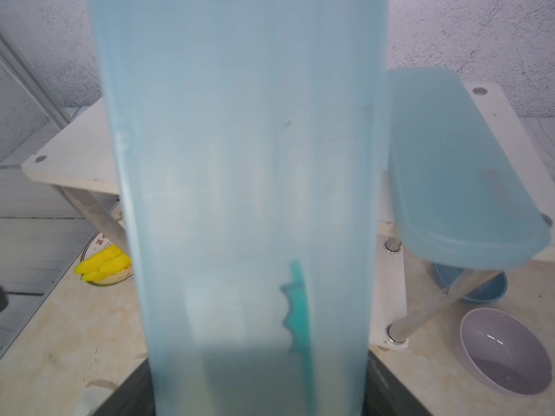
Which is at less depth: the spot at pixel (x=114, y=263) or the spot at pixel (x=348, y=403)?
spot at pixel (x=348, y=403)
Which is at a greater distance from the camera, the spot at pixel (x=26, y=28) or the spot at pixel (x=394, y=340)?
spot at pixel (x=26, y=28)
Tell me the distance from the viewpoint to the spot at pixel (x=420, y=81). Report lengths in inches. Number only.
9.6
I want to know how far the spot at pixel (x=47, y=152) is from the camera. Report lengths in inches. Number only.
10.1
What's the depth to the spot at pixel (x=492, y=383) (inches)? Number only.
13.7
dist the spot at pixel (x=26, y=28) to the spot at pixel (x=420, y=81) (inches)? Number only.
27.6
